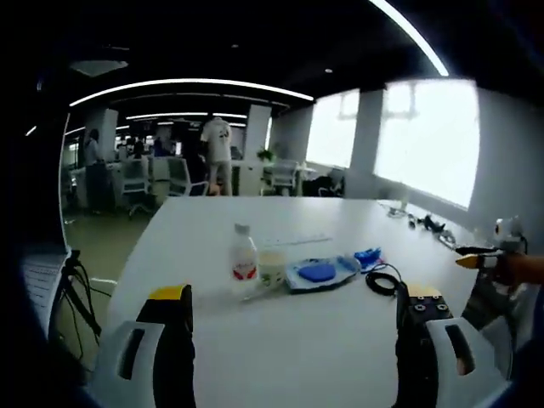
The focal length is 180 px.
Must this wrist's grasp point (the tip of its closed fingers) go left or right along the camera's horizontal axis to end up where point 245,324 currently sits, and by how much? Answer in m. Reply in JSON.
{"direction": "left", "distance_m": 0.082}

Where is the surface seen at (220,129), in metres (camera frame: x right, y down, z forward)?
(-1.019, -1.172, 2.348)

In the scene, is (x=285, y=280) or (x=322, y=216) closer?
(x=285, y=280)

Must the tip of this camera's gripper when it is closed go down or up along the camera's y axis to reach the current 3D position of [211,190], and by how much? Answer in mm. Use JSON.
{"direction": "up", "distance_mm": 309}

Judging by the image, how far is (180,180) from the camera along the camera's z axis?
2.011 metres

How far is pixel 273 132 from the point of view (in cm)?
627.9

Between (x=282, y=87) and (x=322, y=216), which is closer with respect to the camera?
(x=322, y=216)

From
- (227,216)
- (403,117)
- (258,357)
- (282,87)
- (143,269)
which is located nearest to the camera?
(258,357)

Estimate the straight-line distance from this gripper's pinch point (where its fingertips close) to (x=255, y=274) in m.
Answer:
0.236

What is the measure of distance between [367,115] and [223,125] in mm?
2532

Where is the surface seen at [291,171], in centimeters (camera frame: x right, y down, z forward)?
(3.4, -74.2, 351.6)

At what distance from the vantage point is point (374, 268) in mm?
513

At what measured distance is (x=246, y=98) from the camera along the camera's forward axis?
4458 mm

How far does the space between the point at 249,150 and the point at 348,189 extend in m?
4.554

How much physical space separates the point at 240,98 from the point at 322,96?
2.358 m

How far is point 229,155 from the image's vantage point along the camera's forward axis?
2.613m

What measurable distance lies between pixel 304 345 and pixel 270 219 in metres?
0.608

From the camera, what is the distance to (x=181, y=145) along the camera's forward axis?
101.89 inches

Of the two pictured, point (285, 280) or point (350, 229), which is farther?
point (350, 229)

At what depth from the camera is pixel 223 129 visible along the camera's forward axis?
2383mm

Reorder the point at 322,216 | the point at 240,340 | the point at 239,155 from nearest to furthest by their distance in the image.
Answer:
the point at 240,340 → the point at 322,216 → the point at 239,155

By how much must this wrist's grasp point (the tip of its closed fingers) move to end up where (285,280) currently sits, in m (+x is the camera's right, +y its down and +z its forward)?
(-0.008, 0.133, 0.310)

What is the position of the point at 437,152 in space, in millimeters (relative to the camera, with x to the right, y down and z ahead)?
(2014, -766, 1748)

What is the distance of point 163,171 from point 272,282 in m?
5.126

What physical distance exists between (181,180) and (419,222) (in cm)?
257.2

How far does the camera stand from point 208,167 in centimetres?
247.0

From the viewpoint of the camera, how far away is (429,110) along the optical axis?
170.6cm
